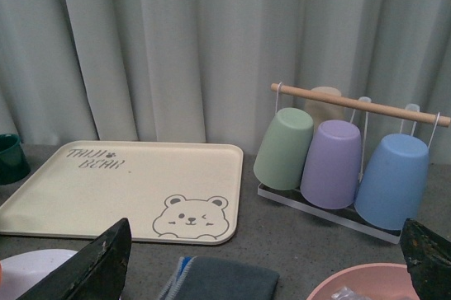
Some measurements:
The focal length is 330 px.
Please say whether the plate at pixel (x=26, y=269) lies to the right of the robot's hand. Return a boolean.
=> false
What forward distance along the gripper's axis separates the fingertips from the plate at pixel (x=26, y=269)?
=> About 20.8 cm.
